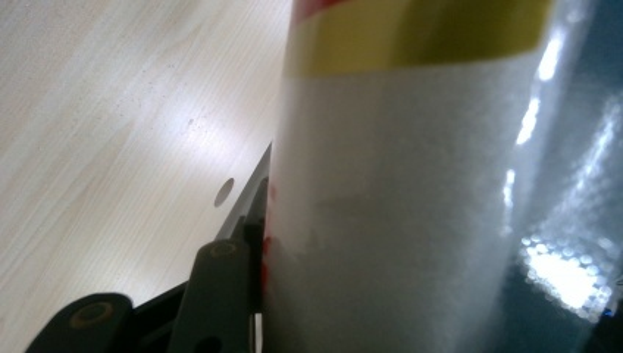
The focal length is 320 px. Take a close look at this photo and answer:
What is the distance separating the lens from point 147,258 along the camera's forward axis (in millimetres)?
355

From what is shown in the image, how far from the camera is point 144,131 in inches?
9.77

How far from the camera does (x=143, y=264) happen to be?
0.352 m

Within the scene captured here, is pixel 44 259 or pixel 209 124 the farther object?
pixel 209 124

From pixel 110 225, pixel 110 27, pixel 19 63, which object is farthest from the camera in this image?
pixel 110 225

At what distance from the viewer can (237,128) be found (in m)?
0.406

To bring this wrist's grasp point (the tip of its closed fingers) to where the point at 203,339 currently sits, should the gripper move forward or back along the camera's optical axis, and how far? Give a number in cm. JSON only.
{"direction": "back", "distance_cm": 6.1}

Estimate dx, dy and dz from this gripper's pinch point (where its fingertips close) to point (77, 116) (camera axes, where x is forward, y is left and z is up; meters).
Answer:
(0.072, 0.145, 0.041)

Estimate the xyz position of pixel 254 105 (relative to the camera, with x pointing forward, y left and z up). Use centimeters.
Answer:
(42.3, 7.4, 9.4)

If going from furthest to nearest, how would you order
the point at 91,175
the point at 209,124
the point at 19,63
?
the point at 209,124 → the point at 91,175 → the point at 19,63

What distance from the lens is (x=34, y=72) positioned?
15.1cm

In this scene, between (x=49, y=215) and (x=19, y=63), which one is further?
(x=49, y=215)

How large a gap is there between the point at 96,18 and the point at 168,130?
0.121 meters

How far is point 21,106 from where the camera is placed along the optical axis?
0.500 ft

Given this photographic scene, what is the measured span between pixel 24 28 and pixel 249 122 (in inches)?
11.54

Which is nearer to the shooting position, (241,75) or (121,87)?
(121,87)

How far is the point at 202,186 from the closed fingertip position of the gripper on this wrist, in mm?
312

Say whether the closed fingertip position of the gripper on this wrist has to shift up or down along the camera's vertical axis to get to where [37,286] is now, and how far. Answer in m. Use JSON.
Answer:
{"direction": "down", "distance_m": 0.070}

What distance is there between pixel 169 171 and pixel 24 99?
0.537 feet

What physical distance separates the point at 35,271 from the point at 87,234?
3.8cm

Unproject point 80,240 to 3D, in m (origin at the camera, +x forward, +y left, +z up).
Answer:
(0.240, 0.175, -0.049)

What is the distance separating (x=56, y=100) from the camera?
0.167m

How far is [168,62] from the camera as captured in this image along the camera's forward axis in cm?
23.6

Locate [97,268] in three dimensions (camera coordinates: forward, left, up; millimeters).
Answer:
(281, 189, -81)

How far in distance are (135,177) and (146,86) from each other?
8.0cm

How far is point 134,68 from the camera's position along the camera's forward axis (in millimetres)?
208

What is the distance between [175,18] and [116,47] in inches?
2.06
